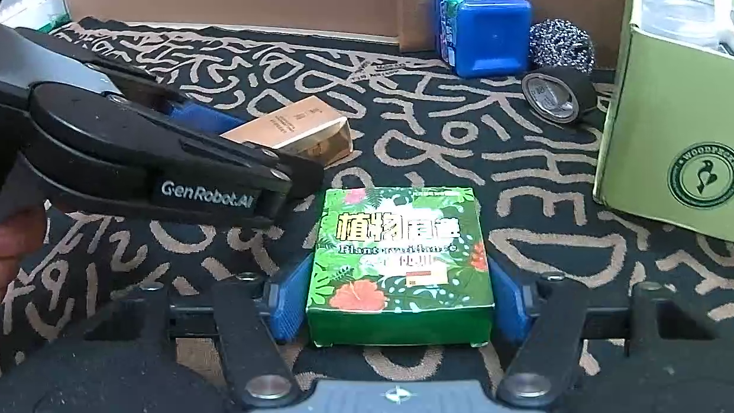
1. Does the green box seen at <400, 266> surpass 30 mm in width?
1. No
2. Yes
2
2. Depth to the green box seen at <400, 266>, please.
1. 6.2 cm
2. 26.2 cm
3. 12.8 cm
3
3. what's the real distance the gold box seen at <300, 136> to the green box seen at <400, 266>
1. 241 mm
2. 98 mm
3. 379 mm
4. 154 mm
2
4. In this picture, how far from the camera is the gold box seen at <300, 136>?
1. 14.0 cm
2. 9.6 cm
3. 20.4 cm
3
